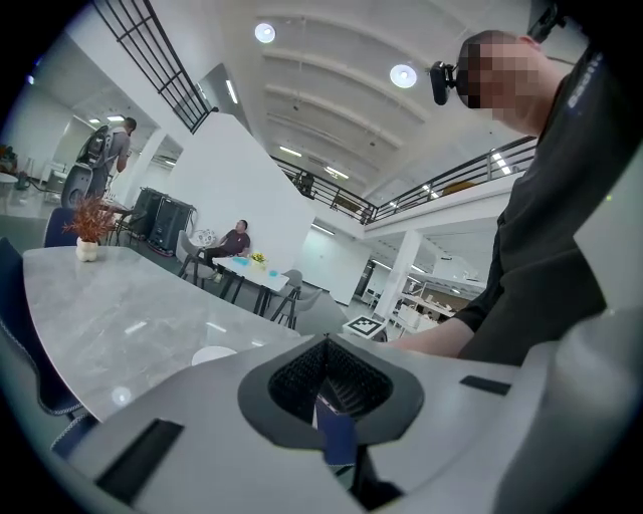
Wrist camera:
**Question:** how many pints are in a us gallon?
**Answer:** there are 8 pints in a us gallon.

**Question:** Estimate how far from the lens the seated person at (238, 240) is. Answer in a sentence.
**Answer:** I'd estimate 2.73 metres.

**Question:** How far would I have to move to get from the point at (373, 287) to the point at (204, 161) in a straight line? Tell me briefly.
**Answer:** Just about 6.53 metres.

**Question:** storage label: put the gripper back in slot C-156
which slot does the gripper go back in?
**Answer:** slot C-156

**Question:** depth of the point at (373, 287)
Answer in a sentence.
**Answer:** I'd say 5.60 metres.

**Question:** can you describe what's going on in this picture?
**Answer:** it's a big, bright indoor space with white walls, a curved ceiling and railings along an upper level. there are tables and chairs around, and someone in dark clothes with a device strapped to their head is close to the camera on the right. farther back, one person is sitting at a table and another is standing with a backpack on.

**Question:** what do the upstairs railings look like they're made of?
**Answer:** dark metal, by the look of it

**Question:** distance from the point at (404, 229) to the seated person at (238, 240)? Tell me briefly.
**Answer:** Best guess: 3.32 metres.

